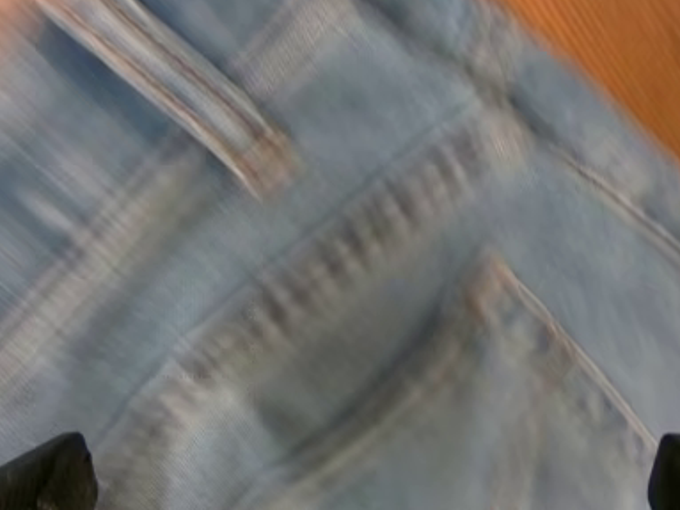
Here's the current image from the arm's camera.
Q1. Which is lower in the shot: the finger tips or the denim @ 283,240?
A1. the finger tips

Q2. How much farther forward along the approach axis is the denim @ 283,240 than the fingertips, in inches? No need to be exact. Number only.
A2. 3

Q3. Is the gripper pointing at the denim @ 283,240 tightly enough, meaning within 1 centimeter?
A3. no

